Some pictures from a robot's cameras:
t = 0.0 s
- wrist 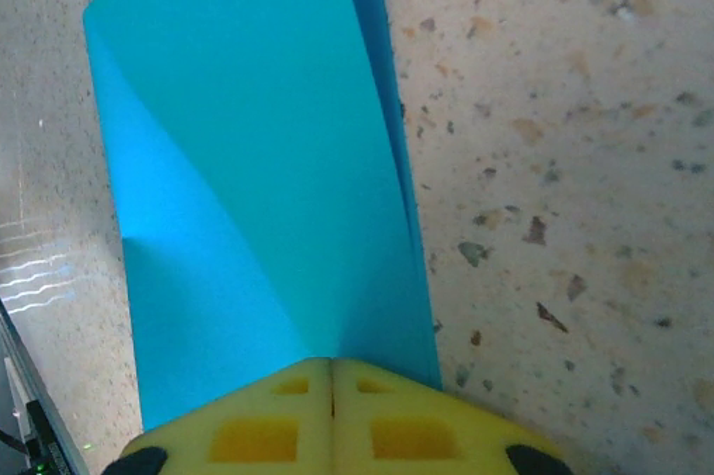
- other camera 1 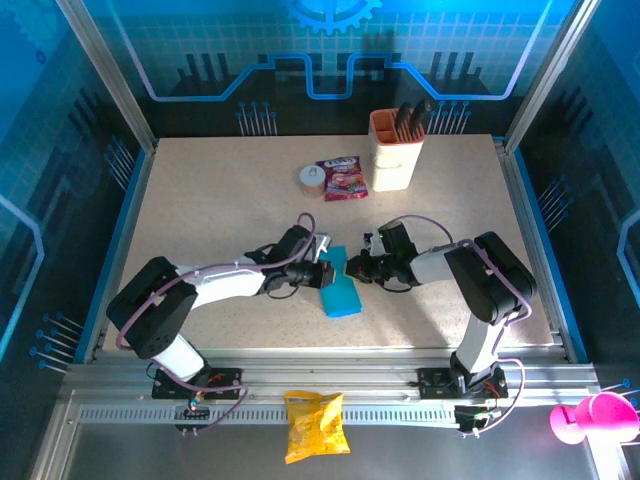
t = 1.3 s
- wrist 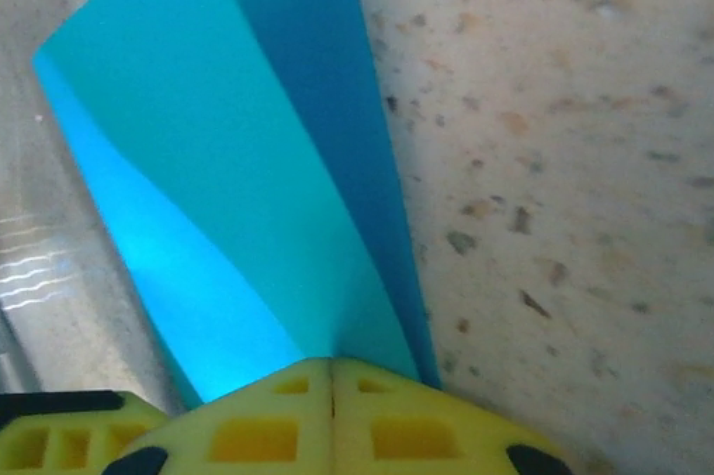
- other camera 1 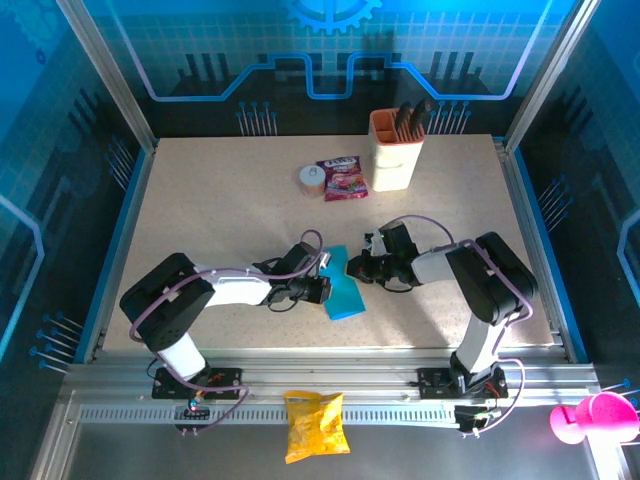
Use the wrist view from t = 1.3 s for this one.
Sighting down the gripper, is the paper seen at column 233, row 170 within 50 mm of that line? Yes
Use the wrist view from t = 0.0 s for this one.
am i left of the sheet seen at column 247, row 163 No
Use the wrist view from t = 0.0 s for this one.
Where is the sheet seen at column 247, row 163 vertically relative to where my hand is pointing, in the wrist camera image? 30 mm up
